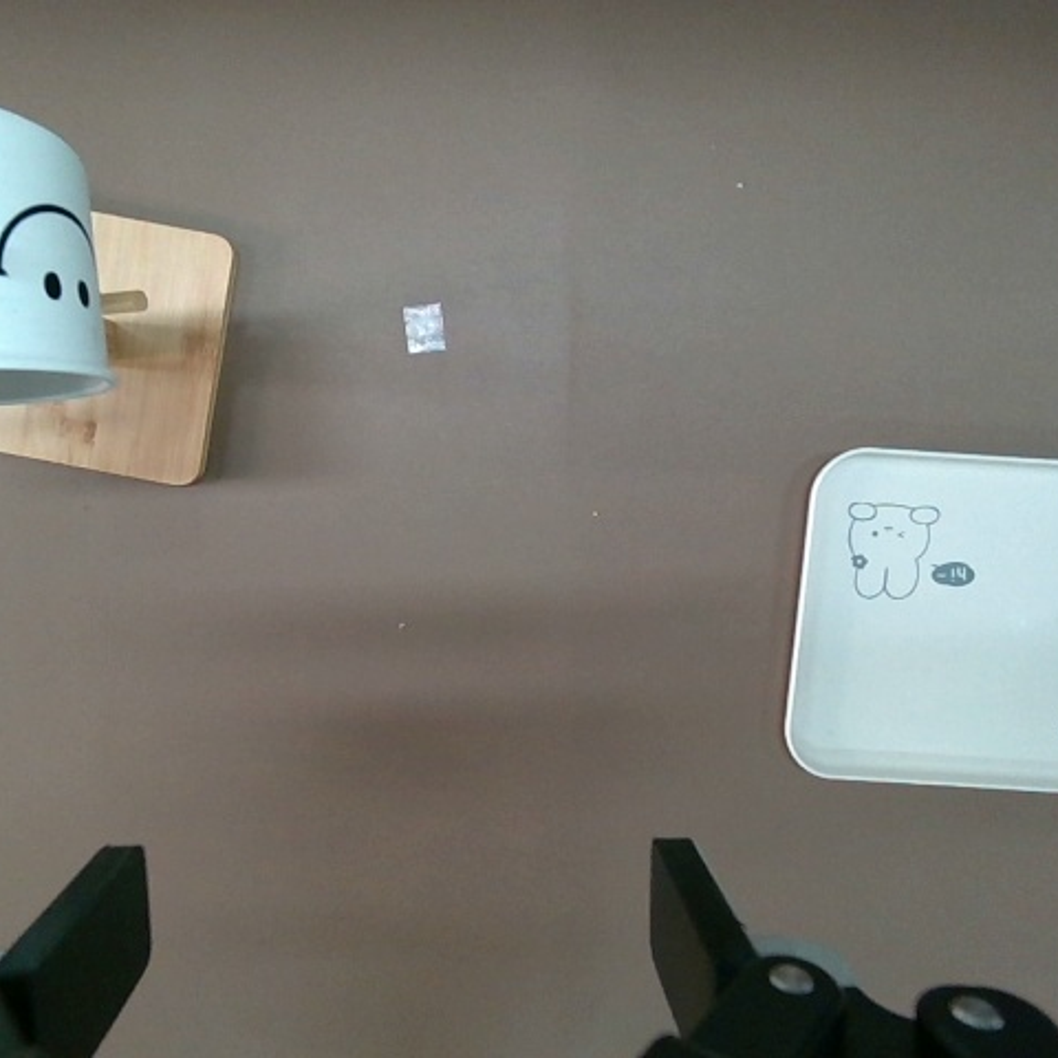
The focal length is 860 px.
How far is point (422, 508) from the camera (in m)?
0.562
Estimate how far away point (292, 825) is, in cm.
58.6
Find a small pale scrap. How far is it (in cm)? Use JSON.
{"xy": [419, 318], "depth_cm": 54.9}
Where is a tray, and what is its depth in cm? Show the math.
Pixel: (977, 616)
Edges: (969, 786), (990, 456)
Apparent size = √((990 - 969)² + (786 - 456)²) = 331 px
Real size ≈ 22.2 cm
Depth = focal length × real size / apparent size = 860 × 22.2 / 331 = 57.7 cm
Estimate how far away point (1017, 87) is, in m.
0.527
